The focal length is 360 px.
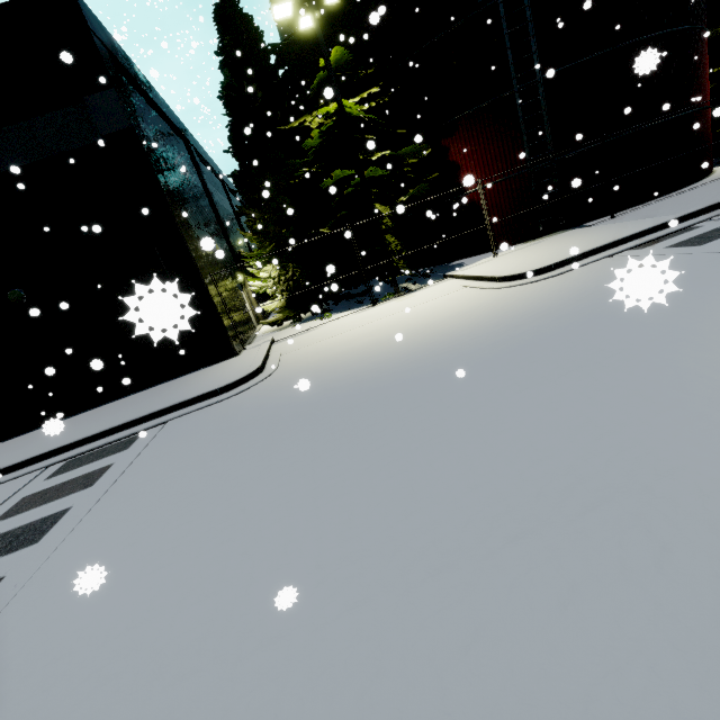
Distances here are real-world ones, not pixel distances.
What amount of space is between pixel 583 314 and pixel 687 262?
2.85 meters

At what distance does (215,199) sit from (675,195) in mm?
22940

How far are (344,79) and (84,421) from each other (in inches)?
608

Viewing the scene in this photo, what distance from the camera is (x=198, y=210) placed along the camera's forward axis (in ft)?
52.5

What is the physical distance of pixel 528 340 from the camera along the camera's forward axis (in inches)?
239

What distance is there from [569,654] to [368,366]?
19.6 ft

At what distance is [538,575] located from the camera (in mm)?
2352

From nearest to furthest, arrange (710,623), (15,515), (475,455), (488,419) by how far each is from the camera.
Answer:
1. (710,623)
2. (475,455)
3. (488,419)
4. (15,515)

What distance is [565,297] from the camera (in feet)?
24.8

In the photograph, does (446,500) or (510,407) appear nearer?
(446,500)

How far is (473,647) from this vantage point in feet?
6.88

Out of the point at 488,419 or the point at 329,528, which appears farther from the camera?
the point at 488,419

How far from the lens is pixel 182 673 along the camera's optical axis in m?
2.53

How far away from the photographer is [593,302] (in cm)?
675

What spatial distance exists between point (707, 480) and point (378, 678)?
2622 millimetres

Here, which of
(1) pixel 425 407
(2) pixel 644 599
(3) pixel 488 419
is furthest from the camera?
(1) pixel 425 407

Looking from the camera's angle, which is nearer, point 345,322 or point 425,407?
point 425,407

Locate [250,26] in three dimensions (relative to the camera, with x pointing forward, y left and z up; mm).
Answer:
(17531, 5342, 16244)

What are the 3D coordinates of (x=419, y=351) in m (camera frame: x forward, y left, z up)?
(7.42, -1.22, 0.17)

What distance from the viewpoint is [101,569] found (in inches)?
84.0

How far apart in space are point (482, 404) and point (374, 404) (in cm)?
174

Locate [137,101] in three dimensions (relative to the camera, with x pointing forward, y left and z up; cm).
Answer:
(1286, 794, 922)

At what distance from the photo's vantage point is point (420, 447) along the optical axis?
4160 mm
